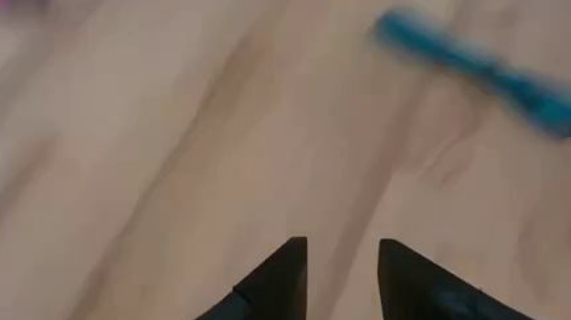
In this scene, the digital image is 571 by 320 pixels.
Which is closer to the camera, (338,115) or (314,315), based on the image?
(314,315)

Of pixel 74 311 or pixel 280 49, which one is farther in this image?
pixel 280 49

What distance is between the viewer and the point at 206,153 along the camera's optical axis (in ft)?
0.977

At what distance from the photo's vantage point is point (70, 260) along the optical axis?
0.868 ft

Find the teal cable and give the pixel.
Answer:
(485,73)

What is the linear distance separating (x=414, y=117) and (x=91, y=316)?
0.253 metres

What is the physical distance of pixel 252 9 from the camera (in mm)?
353

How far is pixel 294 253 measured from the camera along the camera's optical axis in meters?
0.094

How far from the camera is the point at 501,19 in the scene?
1.179ft

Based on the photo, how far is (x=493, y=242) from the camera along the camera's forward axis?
10.92 inches

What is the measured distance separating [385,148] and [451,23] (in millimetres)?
135

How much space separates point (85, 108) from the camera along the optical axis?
1.014 feet

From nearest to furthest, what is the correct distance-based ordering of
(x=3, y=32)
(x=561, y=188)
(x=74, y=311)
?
1. (x=74, y=311)
2. (x=561, y=188)
3. (x=3, y=32)

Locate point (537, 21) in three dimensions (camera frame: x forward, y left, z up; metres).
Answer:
(0.359, -0.216, 0.119)

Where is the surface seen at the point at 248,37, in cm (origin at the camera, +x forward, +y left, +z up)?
(34.1, 2.8, 9.5)

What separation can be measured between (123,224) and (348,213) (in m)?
0.146

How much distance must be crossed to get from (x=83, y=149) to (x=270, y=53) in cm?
15.1

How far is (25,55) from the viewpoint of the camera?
326mm
